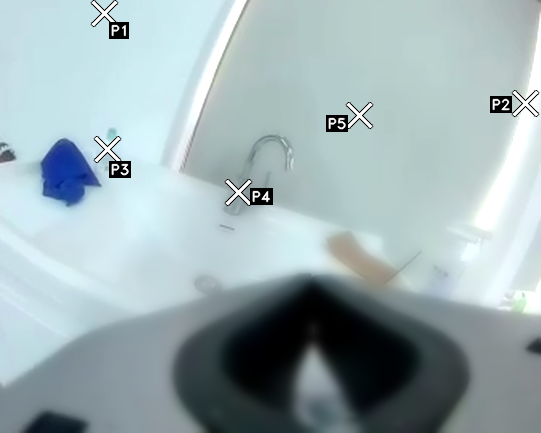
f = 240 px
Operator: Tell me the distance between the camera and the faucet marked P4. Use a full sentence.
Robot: The faucet marked P4 is at a depth of 68.3 centimetres.
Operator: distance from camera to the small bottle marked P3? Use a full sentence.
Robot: The small bottle marked P3 has a depth from the camera of 60.6 centimetres.
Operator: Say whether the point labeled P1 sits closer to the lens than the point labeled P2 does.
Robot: yes
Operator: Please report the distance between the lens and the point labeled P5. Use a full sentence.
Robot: In this image, the depth of the point labeled P5 is roughly 85.4 centimetres.
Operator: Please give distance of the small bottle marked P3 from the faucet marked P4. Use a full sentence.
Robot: The faucet marked P4 lies at a distance from the small bottle marked P3 of about 38.8 centimetres.
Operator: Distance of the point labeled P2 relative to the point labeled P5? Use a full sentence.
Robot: As the crow flies, the point labeled P5 to the point labeled P2 is 113.3 centimetres.
